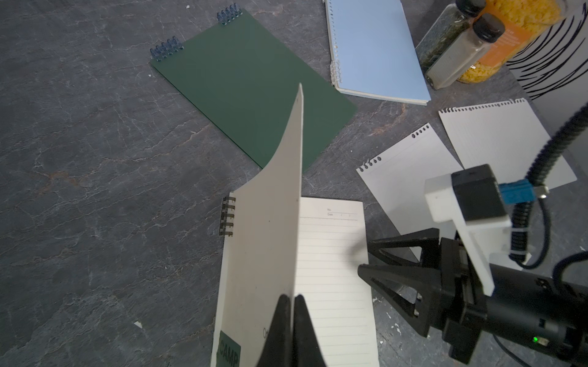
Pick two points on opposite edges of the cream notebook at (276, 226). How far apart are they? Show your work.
Actual span ≈ 18.5 cm
Opposite edges: (220, 226), (364, 226)
Apparent span = 364 - 220 = 144 px
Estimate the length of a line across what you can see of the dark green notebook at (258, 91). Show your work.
Actual span ≈ 26.3 cm
Opposite edges: (196, 36), (322, 149)
Apparent span = √((322 - 196)² + (149 - 36)²) = 169 px
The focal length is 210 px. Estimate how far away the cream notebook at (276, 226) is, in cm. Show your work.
Depth = focal length · actual span / apparent span = 210 · 18.5 / 144 = 27.0 cm
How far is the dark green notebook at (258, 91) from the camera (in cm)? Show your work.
Depth = focal length · actual span / apparent span = 210 · 26.3 / 169 = 32.7 cm
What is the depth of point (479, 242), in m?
0.173
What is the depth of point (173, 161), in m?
0.260
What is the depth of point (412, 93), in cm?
37.7
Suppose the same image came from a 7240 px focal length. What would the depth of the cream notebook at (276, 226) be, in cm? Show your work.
Depth = focal length · actual span / apparent span = 7240 · 18.5 / 144 = 930.1 cm
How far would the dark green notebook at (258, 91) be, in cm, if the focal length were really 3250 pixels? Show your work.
Depth = focal length · actual span / apparent span = 3250 · 26.3 / 169 = 505.8 cm
